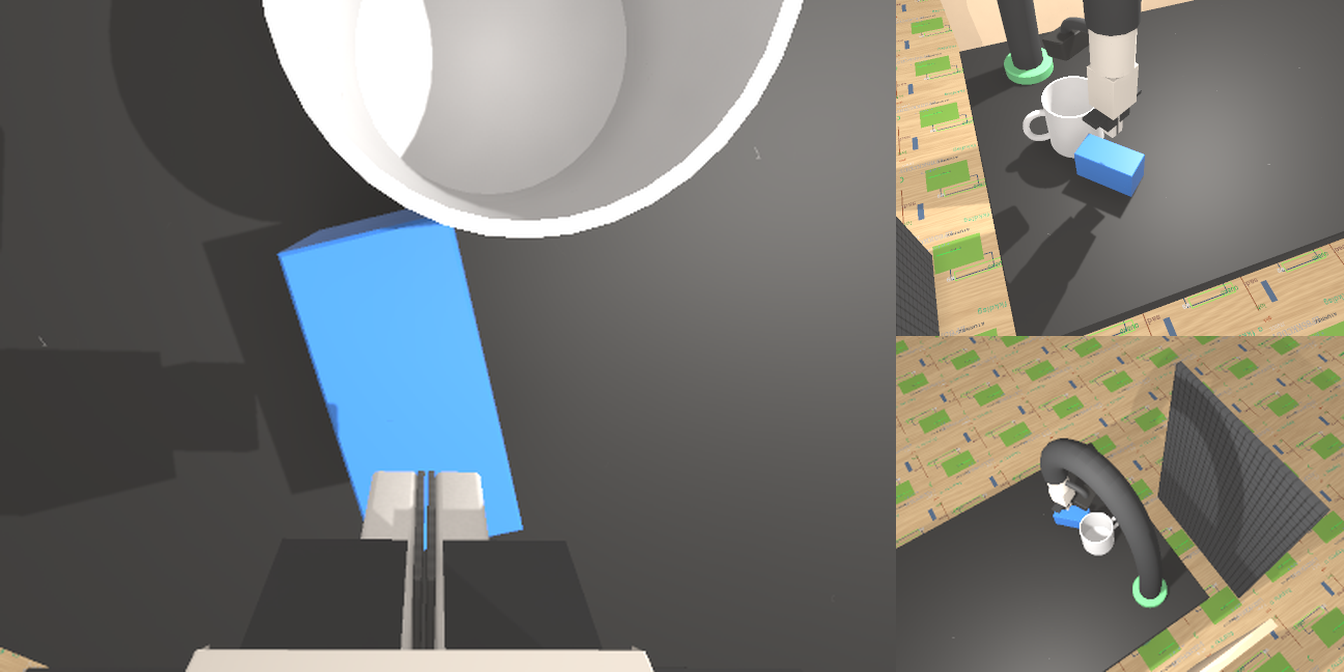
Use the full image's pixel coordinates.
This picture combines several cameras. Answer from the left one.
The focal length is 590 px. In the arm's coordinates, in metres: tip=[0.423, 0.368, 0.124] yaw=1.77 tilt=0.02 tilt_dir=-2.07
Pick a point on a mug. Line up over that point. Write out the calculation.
Mug: at (529, 99)
Going straight down, the gripper lands at: (430, 411)
Gap right in the picture ≈ 0.028 m
Gap up in the picture ≈ 0.084 m
Picture right, in the arm's axes = (cos(yaw), sin(yaw)) = (cos(1.77), sin(1.77)) = (-0.198, 0.980)
Picture up, in the arm's axes = (-sin(yaw), cos(yaw)) = (-0.980, -0.198)
Move = gap right · picture right + gap up · picture up = 0.028 · (-0.198, 0.980) + 0.084 · (-0.980, -0.198) = (-0.088, 0.011) m
New position = tip + move = (0.423, 0.368) + (-0.088, 0.011) = (0.335, 0.379) m
Length of the move = √((-0.088)² + 0.011²) = 0.089 m
Already lined up (within 0.02 m)? 0.089 ≥ 0.02, so no
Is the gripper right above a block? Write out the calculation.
Block: at (401, 356)
Going straight down, the gripper lands at: (430, 411)
Gap right in the picture ≈ -0.008 m
Gap up in the picture ≈ 0.016 m
Picture right, in the arm's axes = (cos(yaw), sin(yaw)) = (cos(1.77), sin(1.77)) = (-0.198, 0.980)
Picture up, in the arm's axes = (-sin(yaw), cos(yaw)) = (-0.980, -0.198)
Move = gap right · picture right + gap up · picture up = -0.008 · (-0.198, 0.980) + 0.016 · (-0.980, -0.198) = (-0.014, -0.011) m
New position = tip + move = (0.423, 0.368) + (-0.014, -0.011) = (0.409, 0.357) m
Length of the move = √((-0.014)² + (-0.011)²) = 0.018 m
Lined up (within 0.02 m)? 0.018 < 0.02, so yes
